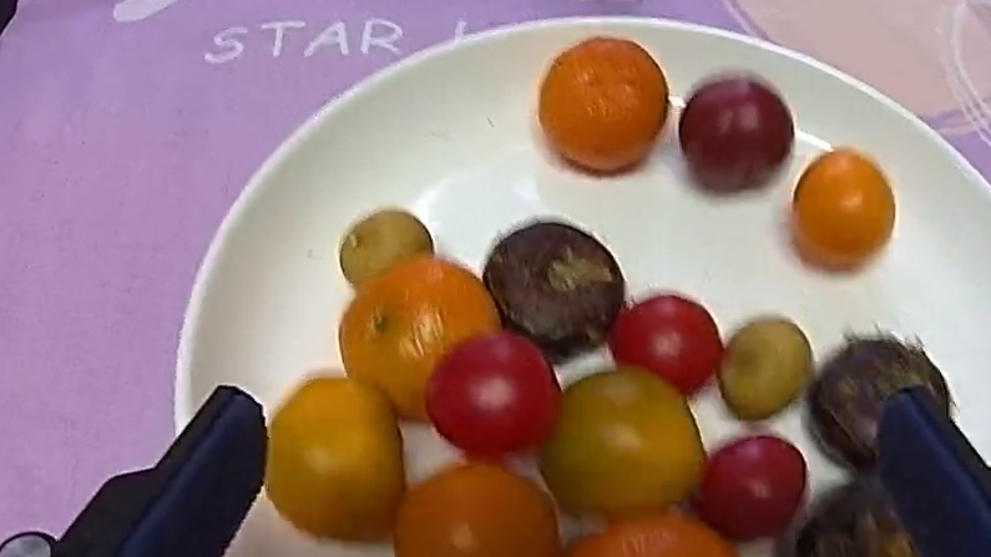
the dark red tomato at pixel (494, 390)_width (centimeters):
2.9
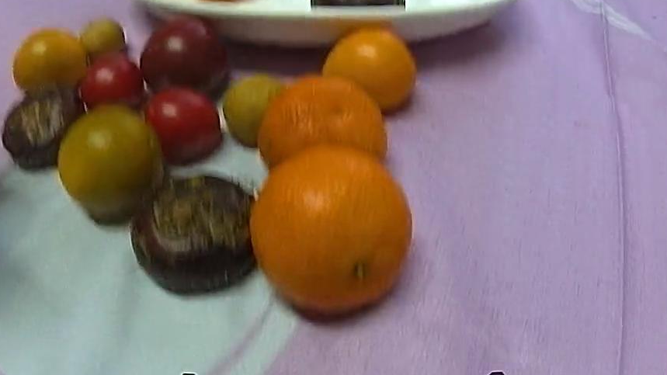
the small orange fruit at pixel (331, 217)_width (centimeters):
4.3
